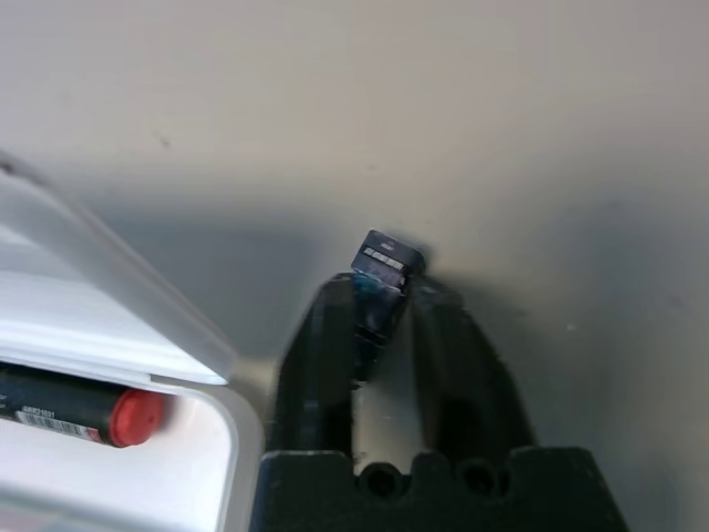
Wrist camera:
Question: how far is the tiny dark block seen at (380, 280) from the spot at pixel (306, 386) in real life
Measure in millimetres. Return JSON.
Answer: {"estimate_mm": 49}

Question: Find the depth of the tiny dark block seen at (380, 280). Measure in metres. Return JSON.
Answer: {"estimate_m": 0.122}

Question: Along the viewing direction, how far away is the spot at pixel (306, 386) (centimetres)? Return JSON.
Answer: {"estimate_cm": 8.0}

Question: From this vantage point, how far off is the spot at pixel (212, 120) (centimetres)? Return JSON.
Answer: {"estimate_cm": 16.3}

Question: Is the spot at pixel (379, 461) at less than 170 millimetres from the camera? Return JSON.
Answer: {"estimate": true}

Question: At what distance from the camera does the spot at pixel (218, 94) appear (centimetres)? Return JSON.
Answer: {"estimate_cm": 16.5}

